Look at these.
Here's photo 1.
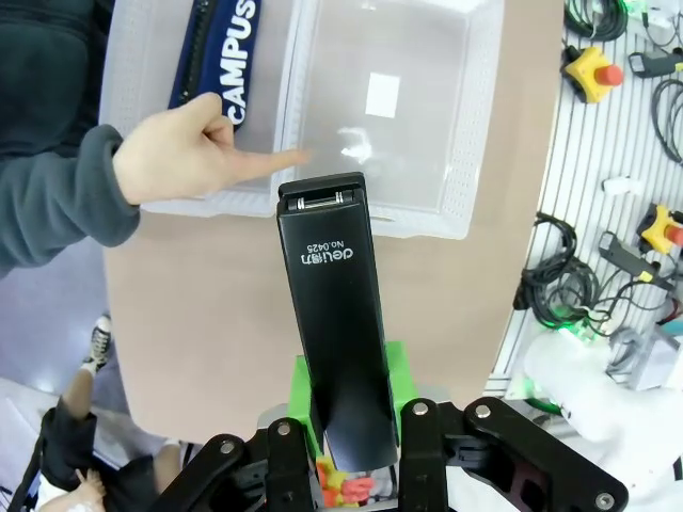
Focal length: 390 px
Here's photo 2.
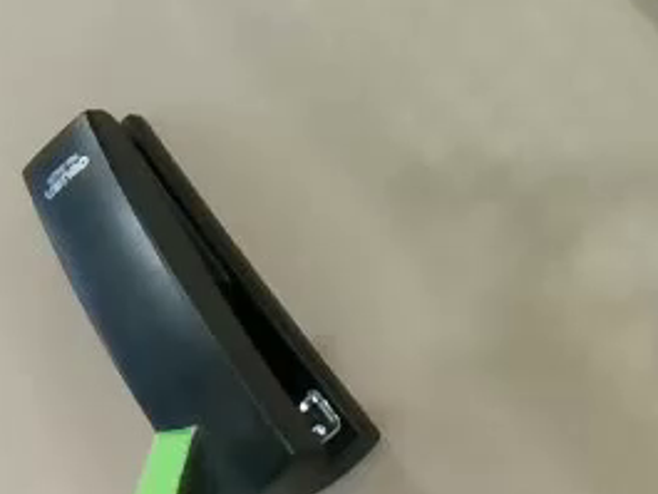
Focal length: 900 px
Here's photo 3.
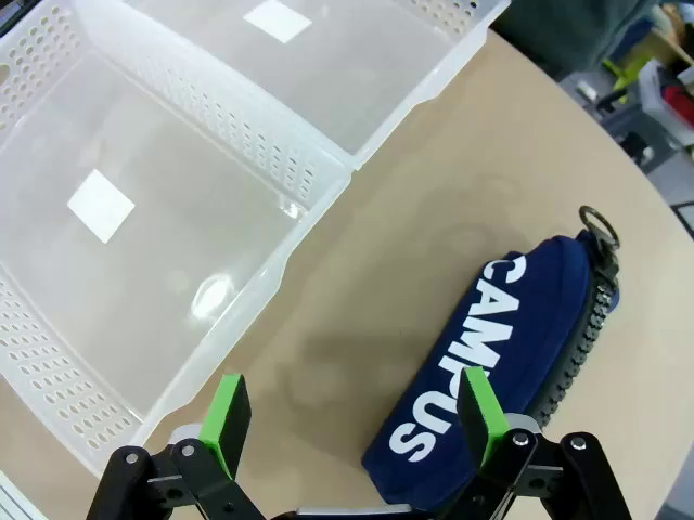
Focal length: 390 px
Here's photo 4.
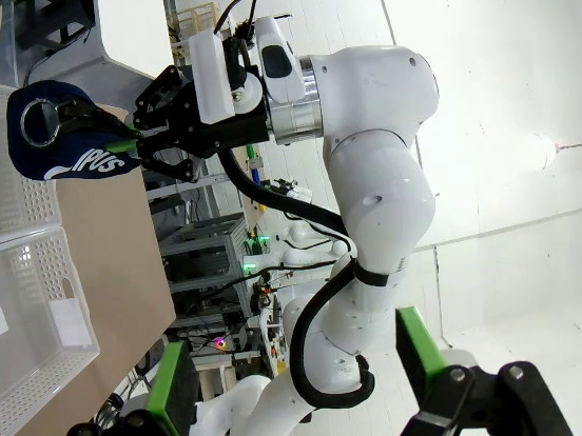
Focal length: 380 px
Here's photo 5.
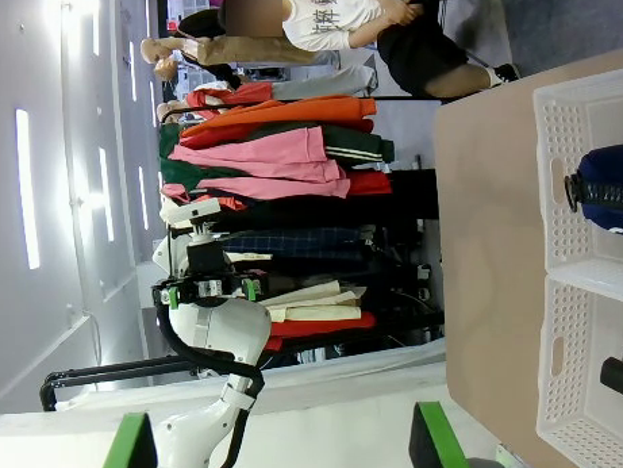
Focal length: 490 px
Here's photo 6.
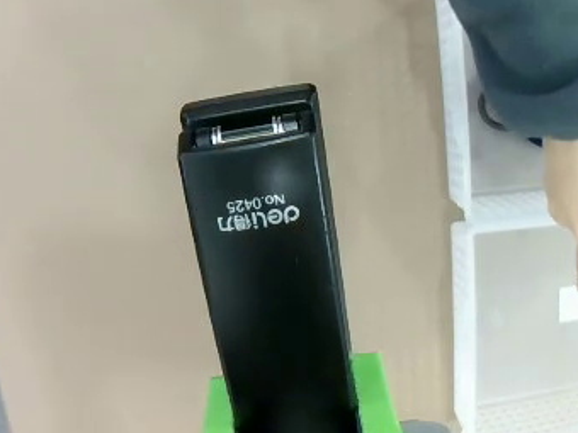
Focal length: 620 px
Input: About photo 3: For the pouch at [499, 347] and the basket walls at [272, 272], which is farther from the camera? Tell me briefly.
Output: The pouch.
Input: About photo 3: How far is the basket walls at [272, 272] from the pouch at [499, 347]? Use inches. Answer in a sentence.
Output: They're about 5.5 inches apart.
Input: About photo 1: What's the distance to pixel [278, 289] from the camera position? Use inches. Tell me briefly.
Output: Looks like 20.0 inches.
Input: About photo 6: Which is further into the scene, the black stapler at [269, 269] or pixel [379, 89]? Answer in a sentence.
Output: It's pixel [379, 89].
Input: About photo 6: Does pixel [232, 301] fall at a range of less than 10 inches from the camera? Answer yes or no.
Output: Yes
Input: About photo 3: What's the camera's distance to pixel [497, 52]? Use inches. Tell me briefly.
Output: Looks like 12.6 inches.
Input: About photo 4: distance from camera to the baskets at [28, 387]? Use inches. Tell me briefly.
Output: About 16.0 inches.
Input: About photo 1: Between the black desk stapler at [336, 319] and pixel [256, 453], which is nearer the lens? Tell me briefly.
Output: Should be pixel [256, 453].
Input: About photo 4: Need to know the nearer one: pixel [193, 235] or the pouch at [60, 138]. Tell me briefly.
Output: Looks like the pouch at [60, 138].
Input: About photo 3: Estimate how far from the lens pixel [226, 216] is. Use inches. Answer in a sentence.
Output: Pixel [226, 216] sits about 10.1 inches away.
